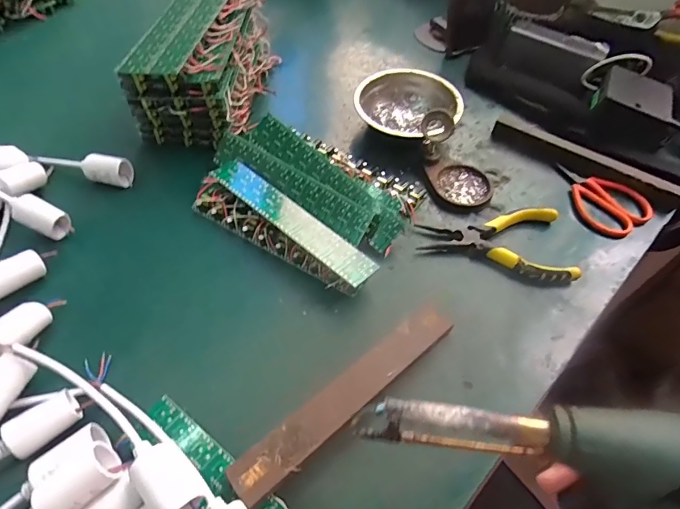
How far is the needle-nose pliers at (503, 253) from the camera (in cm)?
41.4
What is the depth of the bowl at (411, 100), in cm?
51.2
